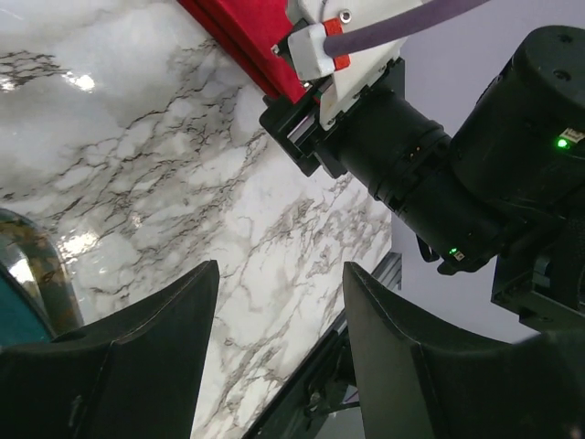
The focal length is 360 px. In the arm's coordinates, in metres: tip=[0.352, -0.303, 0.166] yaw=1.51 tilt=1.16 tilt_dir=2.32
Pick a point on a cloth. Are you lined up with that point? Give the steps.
Cloth: pixel (247, 26)
Spot straight below the gripper: (90, 235)
Error right in the picture ≈ 0.128 m
Error up in the picture ≈ 0.159 m
Picture right, in the arm's axes = (cos(yaw), sin(yaw)) = (cos(1.51), sin(1.51)) = (0.061, 0.998)
Picture up, in the arm's axes = (-sin(yaw), cos(yaw)) = (-0.998, 0.061)
Move = error right × picture right + error up × picture up = 0.128 × (0.061, 0.998) + 0.159 × (-0.998, 0.061) = (-0.151, 0.137) m
New position = tip + move = (0.352, -0.303) + (-0.151, 0.137) = (0.201, -0.166) m
Length of the move = √((-0.151)² + 0.137²) = 0.204 m
Lined up (within 0.02 m)? 0.204 ≥ 0.02, so no
